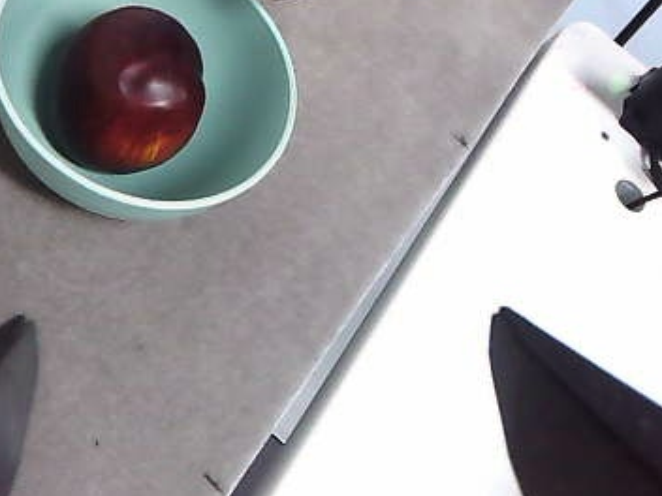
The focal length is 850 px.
(1) If the red apple were pushed a little toward the right edge of the frame, would it get farther from the centre?
A: no B: yes
Solution: A
(2) Was the camera aimed too far left to have the red apple centred?
A: no B: yes
Solution: A
